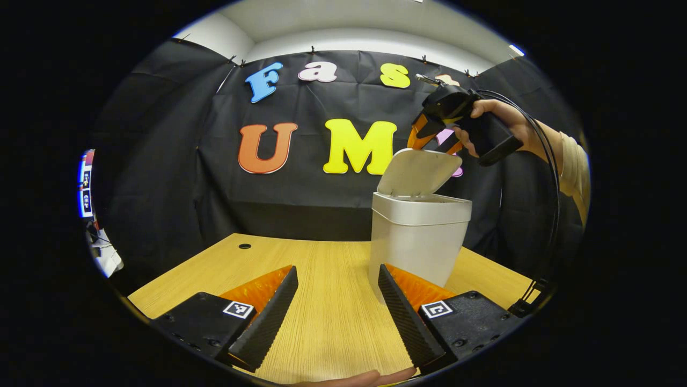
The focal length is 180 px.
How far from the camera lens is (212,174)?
0.640 metres

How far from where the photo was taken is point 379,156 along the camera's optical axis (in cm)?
73.3

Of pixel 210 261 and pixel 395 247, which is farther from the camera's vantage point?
pixel 210 261

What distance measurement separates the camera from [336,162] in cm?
73.0

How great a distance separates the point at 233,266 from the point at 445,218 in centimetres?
55.8

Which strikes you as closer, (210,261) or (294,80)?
(210,261)

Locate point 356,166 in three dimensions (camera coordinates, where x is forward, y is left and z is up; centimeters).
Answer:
(73.2, -6.9, 15.4)

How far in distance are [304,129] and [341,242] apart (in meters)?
0.600

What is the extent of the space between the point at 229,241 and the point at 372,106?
37.81 inches

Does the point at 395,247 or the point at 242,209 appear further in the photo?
the point at 242,209

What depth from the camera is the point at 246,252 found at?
522 mm

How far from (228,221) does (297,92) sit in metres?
0.806

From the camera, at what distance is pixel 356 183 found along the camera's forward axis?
0.735m

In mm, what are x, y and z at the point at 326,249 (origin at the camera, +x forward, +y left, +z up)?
(632, 57, -227)

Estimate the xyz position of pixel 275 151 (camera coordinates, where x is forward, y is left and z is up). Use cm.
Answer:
(71.6, 29.9, 23.9)

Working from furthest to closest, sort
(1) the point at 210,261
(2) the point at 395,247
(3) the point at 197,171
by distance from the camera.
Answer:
1. (3) the point at 197,171
2. (1) the point at 210,261
3. (2) the point at 395,247

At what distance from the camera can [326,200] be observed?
732mm

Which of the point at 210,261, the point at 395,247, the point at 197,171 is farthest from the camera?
the point at 197,171

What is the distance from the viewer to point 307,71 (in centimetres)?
69.0

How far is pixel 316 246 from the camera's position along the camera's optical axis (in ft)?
2.140

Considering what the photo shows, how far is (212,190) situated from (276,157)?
1.214ft

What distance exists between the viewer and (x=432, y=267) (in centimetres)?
27.7

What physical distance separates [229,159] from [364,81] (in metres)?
0.815
